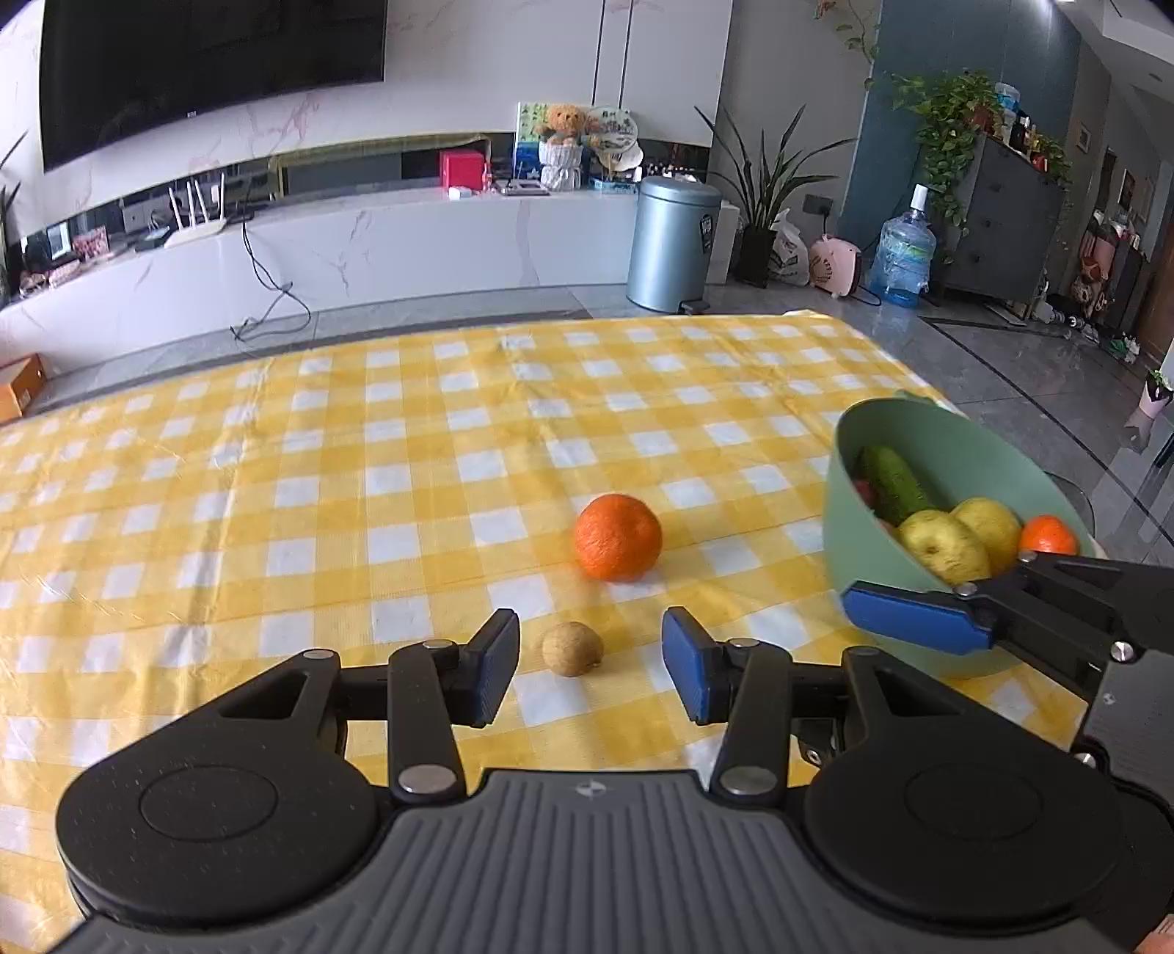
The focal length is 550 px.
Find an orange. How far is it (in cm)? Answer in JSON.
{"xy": [618, 536], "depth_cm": 27.6}
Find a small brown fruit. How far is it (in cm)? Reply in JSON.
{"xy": [571, 649], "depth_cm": 23.9}
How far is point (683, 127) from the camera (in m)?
1.691
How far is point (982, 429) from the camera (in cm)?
31.9
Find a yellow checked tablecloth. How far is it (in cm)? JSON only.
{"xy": [367, 455], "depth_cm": 35.8}
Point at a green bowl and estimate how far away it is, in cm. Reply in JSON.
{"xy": [954, 448], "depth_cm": 33.4}
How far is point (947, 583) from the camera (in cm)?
21.3
